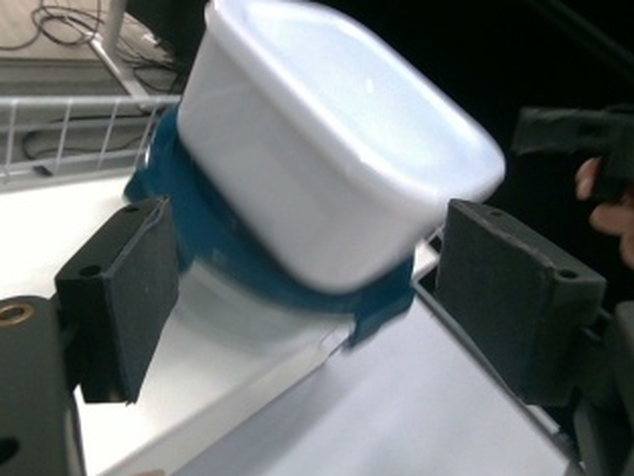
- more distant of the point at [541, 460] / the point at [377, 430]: point at [541, 460]
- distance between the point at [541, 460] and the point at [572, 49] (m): 0.906
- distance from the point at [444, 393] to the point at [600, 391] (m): 0.557
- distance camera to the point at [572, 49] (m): 1.056
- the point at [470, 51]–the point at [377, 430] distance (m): 0.996
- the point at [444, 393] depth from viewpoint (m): 0.583
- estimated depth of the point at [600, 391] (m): 0.070
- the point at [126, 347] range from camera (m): 0.074
